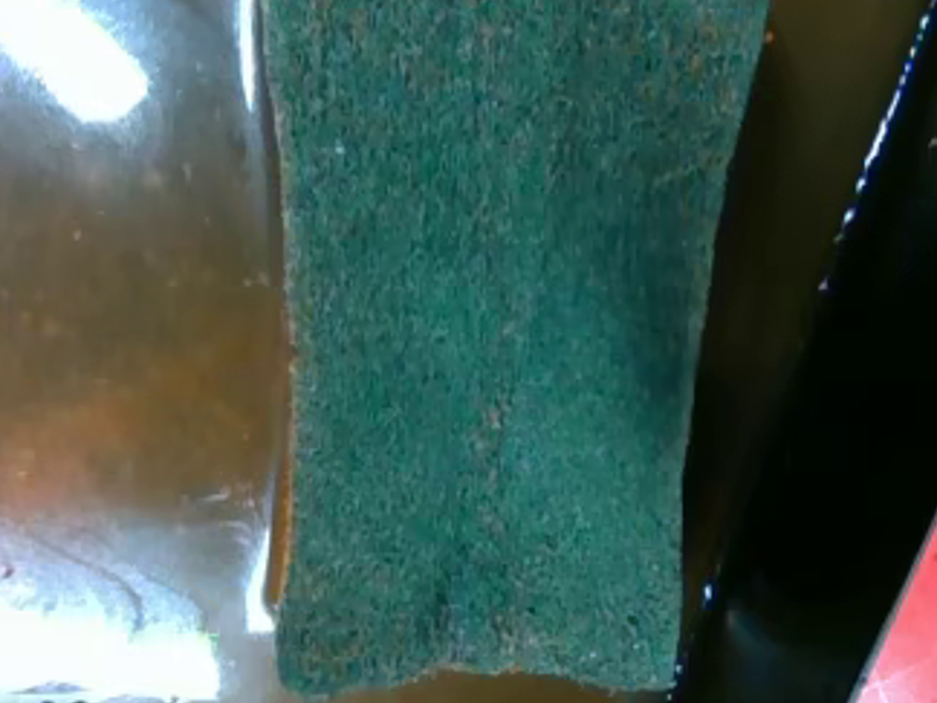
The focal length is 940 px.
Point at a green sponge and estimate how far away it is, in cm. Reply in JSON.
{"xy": [507, 296], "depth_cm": 13.4}
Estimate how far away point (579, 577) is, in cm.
14.6
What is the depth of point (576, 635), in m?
0.149
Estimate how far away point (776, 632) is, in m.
0.140
